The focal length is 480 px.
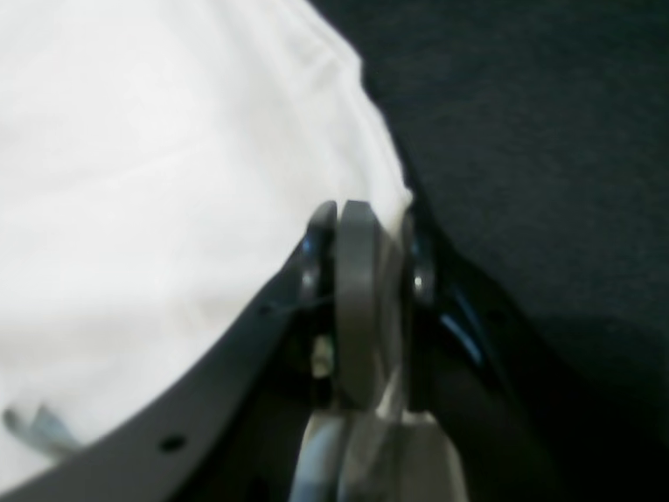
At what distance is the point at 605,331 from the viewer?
0.353 ft

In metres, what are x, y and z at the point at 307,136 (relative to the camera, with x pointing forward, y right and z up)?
(0.124, -0.006, 0.029)

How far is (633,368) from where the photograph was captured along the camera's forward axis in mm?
105

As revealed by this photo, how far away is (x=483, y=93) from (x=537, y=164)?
0.023m

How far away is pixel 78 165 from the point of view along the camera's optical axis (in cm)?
14.2

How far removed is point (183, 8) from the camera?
0.454 ft

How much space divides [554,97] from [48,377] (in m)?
0.152

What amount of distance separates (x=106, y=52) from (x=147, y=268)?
6.3 cm

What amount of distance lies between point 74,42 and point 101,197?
4.6 cm

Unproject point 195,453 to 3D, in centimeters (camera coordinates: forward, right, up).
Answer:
(5.6, -1.6, -2.3)

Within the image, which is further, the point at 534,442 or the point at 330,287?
the point at 330,287

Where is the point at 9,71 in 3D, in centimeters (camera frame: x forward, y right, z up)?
(15.0, -9.3, 5.2)

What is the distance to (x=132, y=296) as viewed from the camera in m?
0.132

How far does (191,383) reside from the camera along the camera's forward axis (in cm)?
6.9

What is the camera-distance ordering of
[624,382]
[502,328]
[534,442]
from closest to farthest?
[534,442], [502,328], [624,382]

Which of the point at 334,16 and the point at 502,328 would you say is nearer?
the point at 502,328

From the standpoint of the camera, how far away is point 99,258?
136mm

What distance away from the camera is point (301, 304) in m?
0.086

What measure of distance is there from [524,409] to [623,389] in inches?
2.58

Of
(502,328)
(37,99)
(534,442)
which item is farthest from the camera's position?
(37,99)

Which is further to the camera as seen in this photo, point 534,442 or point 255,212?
point 255,212

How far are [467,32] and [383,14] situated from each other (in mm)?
23

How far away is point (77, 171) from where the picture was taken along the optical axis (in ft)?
0.465
